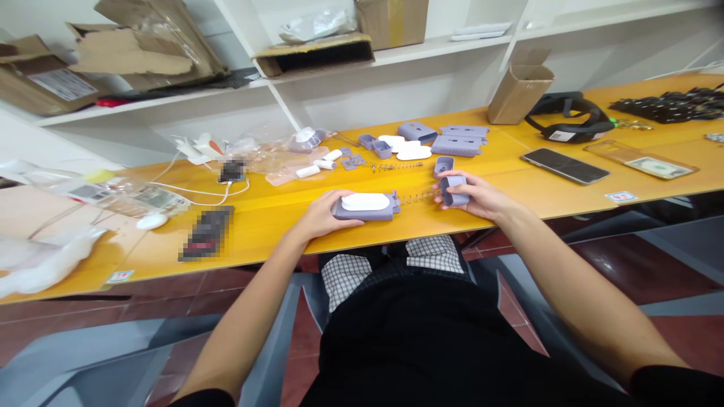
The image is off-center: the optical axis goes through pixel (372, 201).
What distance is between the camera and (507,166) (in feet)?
1.48

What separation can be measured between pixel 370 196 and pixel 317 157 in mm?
291

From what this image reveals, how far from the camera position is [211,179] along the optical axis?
56.7 centimetres

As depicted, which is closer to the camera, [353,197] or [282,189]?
[353,197]

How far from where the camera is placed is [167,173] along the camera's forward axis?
25.12 inches

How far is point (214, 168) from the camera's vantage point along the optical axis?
0.60 m

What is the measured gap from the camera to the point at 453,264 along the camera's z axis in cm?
45.1

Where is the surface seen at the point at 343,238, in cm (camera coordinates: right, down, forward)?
(-5.7, 9.8, 36.2)

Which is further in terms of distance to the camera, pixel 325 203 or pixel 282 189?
pixel 282 189

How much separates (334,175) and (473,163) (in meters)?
0.37

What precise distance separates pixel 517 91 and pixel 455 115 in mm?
184

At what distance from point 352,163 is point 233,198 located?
350 millimetres

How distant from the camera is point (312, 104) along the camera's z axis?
2.581ft

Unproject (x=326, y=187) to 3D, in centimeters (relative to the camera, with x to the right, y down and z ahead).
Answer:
(-12.0, -4.7, 47.6)

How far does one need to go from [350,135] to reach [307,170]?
0.858 feet

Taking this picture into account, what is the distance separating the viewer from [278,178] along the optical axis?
491 millimetres

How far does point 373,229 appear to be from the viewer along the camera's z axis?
372mm

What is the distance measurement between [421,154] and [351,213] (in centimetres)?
31.0

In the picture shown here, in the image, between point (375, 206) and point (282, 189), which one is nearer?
point (375, 206)

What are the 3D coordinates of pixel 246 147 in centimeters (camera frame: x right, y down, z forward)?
(-44.1, -24.9, 63.3)

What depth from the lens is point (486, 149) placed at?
51.2 cm
